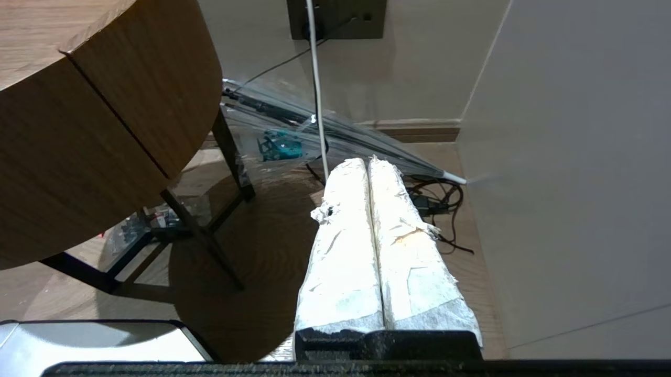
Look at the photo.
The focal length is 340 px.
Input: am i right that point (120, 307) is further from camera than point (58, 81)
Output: Yep
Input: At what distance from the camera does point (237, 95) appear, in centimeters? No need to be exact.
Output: Depth: 75 cm.
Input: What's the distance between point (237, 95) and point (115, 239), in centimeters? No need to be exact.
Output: Straight line: 45 cm.
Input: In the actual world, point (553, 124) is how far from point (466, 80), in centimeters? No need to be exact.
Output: Around 29 cm, point to point.
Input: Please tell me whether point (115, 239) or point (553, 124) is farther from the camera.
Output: Point (115, 239), it's more distant.
